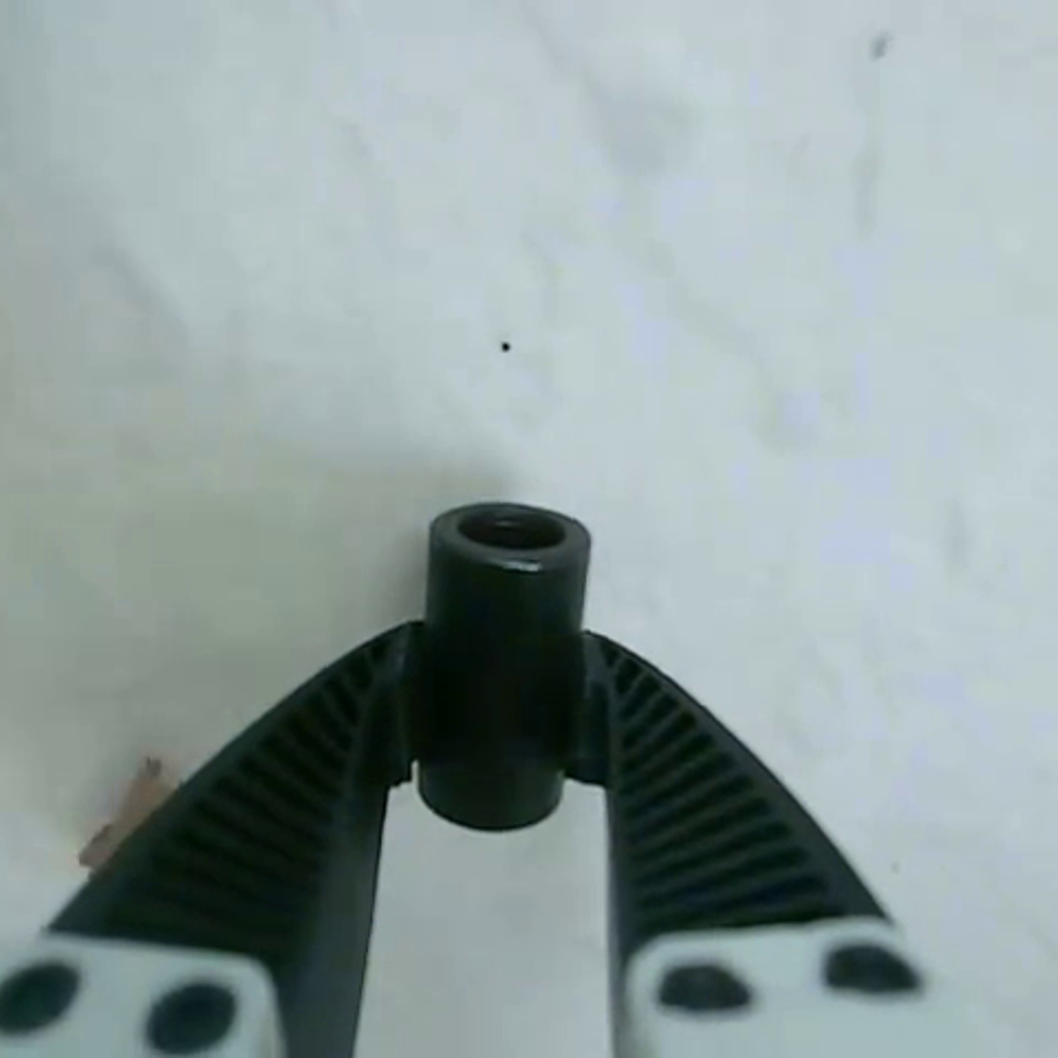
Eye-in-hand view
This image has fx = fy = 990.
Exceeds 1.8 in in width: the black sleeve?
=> Nope
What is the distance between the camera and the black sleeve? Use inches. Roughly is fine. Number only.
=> 4
